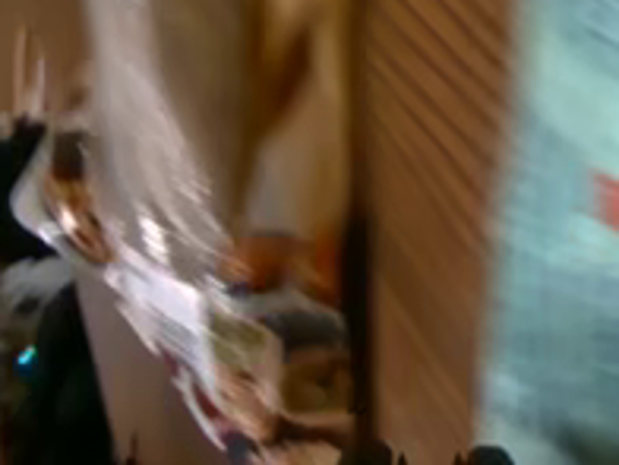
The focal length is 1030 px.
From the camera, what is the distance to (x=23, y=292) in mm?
3003

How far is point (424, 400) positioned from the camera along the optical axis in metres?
0.178

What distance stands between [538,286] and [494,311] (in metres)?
0.015

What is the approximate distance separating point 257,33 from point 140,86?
0.022 meters

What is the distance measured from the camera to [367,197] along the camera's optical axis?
0.627ft

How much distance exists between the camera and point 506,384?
14.6 centimetres

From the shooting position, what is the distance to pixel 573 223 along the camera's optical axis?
4.87 inches

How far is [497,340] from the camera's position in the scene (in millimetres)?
148

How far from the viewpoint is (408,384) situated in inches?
7.24

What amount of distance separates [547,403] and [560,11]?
0.051 m

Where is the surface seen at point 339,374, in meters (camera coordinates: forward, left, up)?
(0.201, -0.007, -0.027)

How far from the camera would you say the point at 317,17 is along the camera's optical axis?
0.576ft

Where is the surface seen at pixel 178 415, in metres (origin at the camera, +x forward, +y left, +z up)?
(0.423, 0.049, -0.071)

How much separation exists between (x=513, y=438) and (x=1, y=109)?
0.784m

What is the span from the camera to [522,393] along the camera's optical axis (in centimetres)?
14.2

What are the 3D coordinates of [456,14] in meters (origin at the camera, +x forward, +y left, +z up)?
(0.147, -0.022, 0.032)

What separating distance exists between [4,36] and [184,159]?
71.8 centimetres
